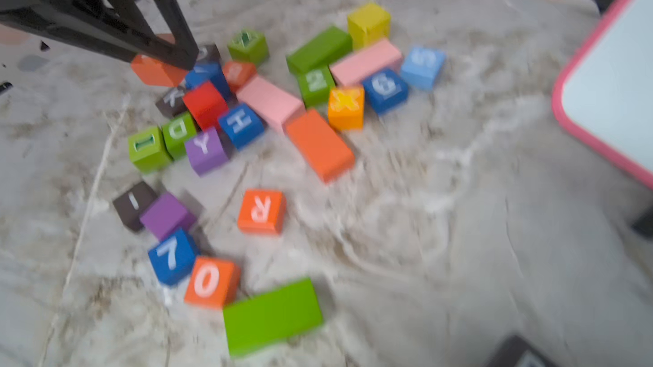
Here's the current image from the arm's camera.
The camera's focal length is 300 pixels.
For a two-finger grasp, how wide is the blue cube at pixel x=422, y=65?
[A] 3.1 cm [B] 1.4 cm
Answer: A
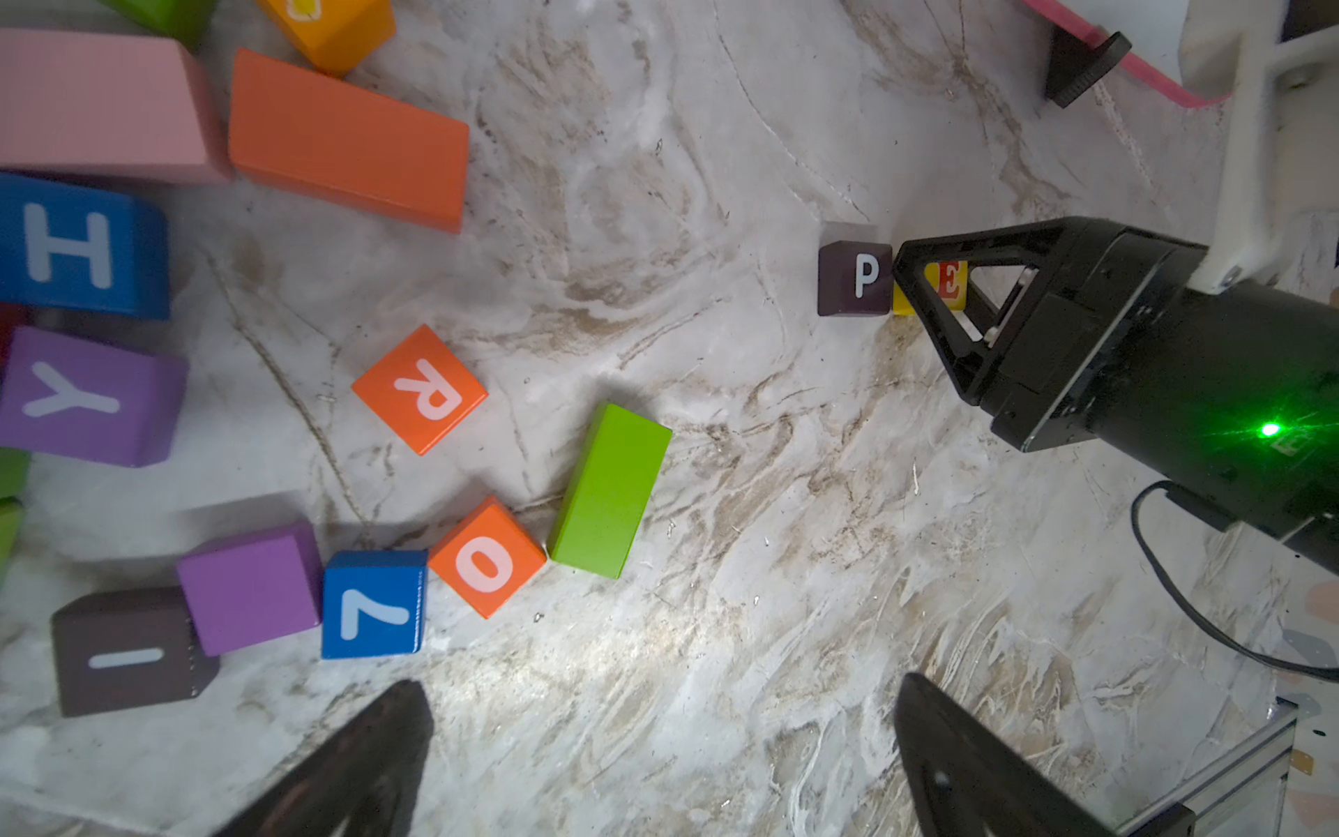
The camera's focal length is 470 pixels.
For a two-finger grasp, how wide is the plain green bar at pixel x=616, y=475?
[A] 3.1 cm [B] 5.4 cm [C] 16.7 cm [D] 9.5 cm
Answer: A
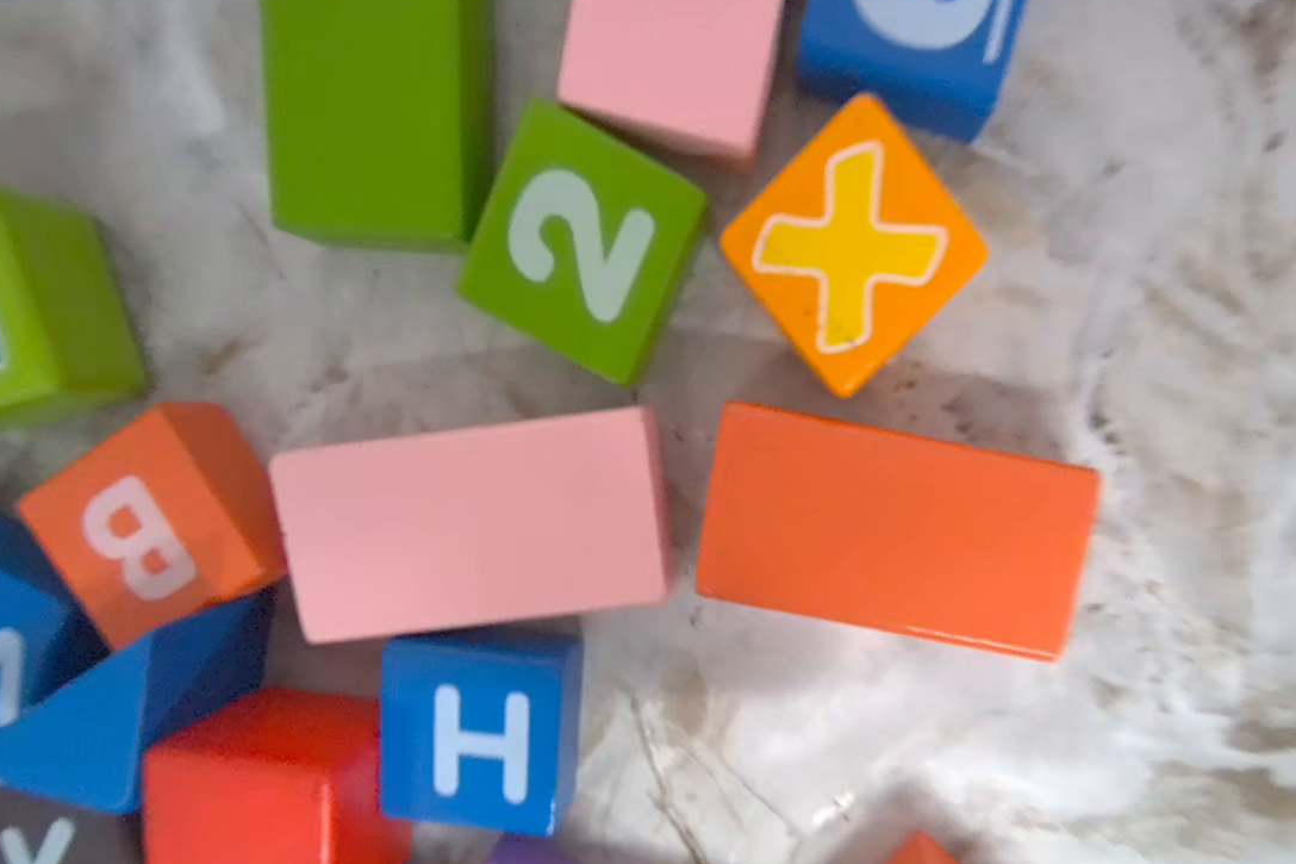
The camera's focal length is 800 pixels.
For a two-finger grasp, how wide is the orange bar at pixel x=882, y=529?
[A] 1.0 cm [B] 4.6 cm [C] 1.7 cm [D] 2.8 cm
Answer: D
